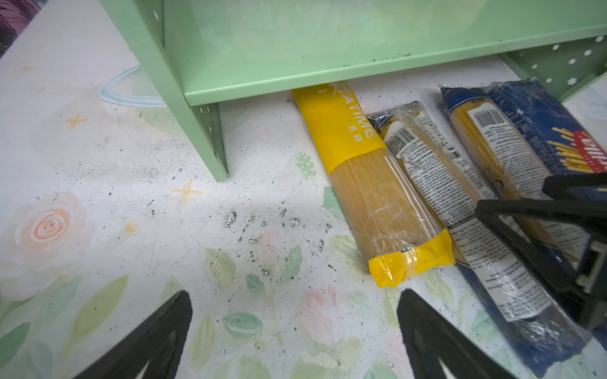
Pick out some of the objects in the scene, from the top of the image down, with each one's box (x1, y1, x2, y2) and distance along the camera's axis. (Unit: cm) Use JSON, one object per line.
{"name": "green metal shelf", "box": [100, 0, 607, 180], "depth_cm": 15.4}
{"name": "yellow spaghetti package", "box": [292, 82, 455, 287], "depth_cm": 20.0}
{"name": "yellow spaghetti package", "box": [441, 87, 589, 263], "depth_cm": 24.2}

